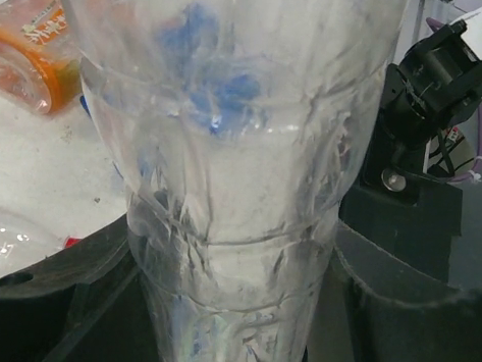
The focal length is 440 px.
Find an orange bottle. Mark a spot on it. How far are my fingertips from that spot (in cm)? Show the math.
Where the fingertips would meet: pixel (236, 197), depth ≈ 14.9 cm
Orange bottle: pixel (20, 47), depth ≈ 40.3 cm
Ahead = object depth - fingertip depth = 40.3 - 14.9 = 25.4 cm
Right of the fingertips ≈ -20.7 cm
Down from the fingertips ≈ -10.9 cm
Straight-line distance = √(ahead² + right² + down²) = √(25.4² + (-20.7)² + (-10.9)²) = 34.5 cm
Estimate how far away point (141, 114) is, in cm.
7.4
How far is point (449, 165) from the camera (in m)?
0.540
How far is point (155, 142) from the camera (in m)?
0.075
